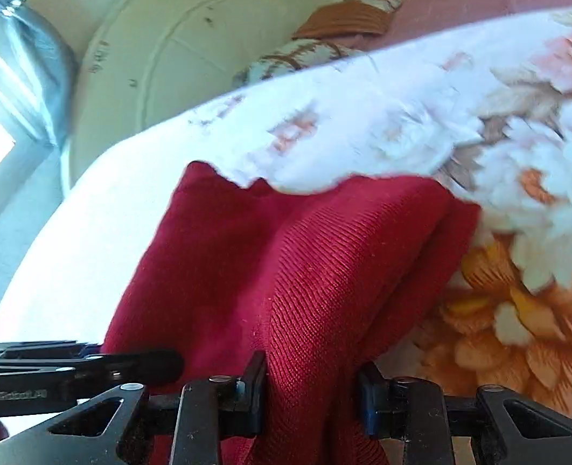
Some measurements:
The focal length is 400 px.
Looking at this photo, is point (351,54) farther from the camera than point (108,317)?
Answer: yes
Point to a pale headboard. It may not be in the frame, in which case answer "NOT_FOUND".
Answer: (205,38)
